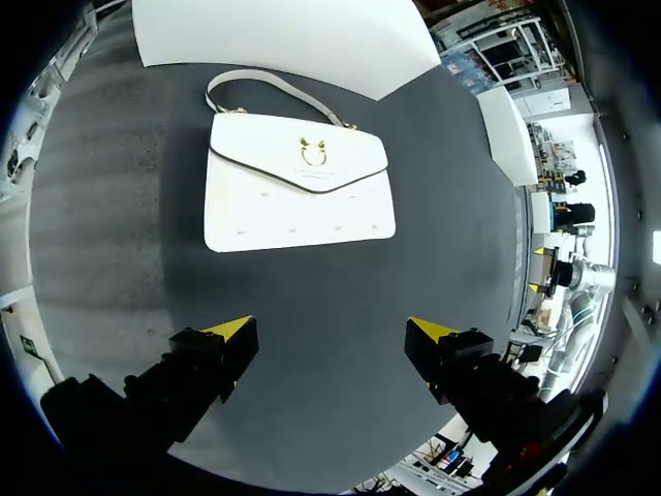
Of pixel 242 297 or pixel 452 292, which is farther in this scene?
pixel 452 292

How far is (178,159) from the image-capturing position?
18.5cm

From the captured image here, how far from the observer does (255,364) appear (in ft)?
0.770

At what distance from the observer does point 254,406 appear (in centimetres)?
23.0

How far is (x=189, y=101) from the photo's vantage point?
18.0 cm

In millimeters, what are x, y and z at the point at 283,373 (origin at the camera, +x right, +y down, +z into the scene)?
(-62, 170, 252)

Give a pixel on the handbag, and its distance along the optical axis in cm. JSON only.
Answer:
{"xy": [297, 191], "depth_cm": 19.0}

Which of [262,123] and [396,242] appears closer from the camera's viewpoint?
[262,123]

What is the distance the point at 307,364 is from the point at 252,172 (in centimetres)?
24.8

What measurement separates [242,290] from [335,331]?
139 mm

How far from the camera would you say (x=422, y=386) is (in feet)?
1.358

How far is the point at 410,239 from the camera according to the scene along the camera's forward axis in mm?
353

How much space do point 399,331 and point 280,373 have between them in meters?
0.214

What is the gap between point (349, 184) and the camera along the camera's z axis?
0.711 feet

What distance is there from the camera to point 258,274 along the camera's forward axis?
0.237 m

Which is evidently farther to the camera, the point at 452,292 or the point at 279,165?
the point at 452,292

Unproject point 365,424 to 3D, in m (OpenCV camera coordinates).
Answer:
(0.071, 0.362, 0.331)

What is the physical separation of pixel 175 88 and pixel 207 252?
21.8 centimetres
